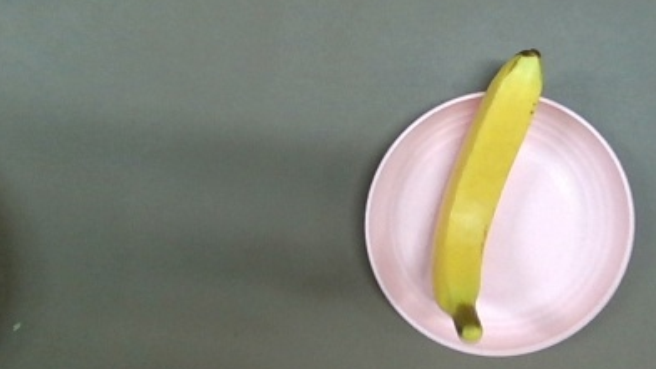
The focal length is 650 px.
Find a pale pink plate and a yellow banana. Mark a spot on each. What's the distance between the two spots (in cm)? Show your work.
Pale pink plate: pixel (575, 224), depth ≈ 48.6 cm
Yellow banana: pixel (483, 194), depth ≈ 44.4 cm
Offset across the image ≈ 7.7 cm
Depth offset = 48.6 − 44.4 = 4.2 cm
Total distance = √(offset across the image² + depth offset²) = √(7.7² + 4.2²) = 8.8 cm
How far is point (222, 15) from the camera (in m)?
0.49
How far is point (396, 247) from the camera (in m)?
0.49
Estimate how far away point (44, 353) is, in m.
0.53
